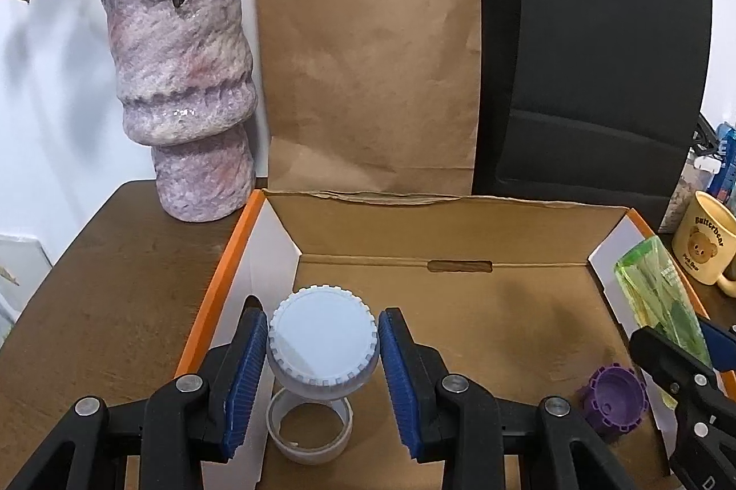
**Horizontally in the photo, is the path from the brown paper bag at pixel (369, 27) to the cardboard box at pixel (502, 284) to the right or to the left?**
right

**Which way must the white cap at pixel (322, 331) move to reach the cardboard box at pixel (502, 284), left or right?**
right

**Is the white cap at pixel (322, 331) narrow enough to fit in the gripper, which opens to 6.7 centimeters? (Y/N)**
Y

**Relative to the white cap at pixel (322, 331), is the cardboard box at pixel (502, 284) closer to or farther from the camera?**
farther

